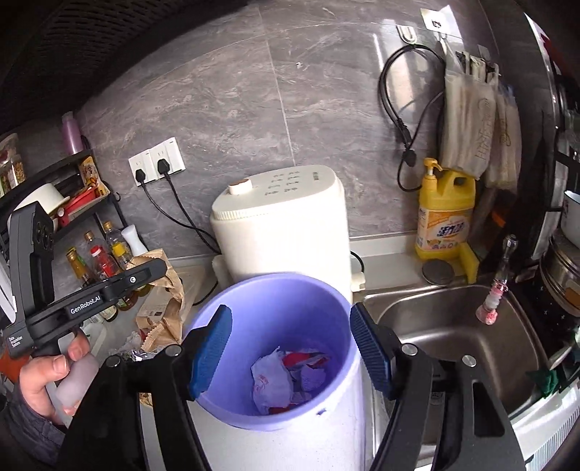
What distance is there between the point at (204, 319) and the point at (172, 367)?
Options: 20.1 cm | 2.2 cm | 4.6 cm | 9.6 cm
20.1 cm

Estimate depth: the point at (211, 91).
Options: 77.0 cm | 36.3 cm | 17.1 cm | 8.1 cm
36.3 cm

What's the camera's distance to the point at (400, 267)?
Options: 47.2 cm | 95.2 cm
47.2 cm

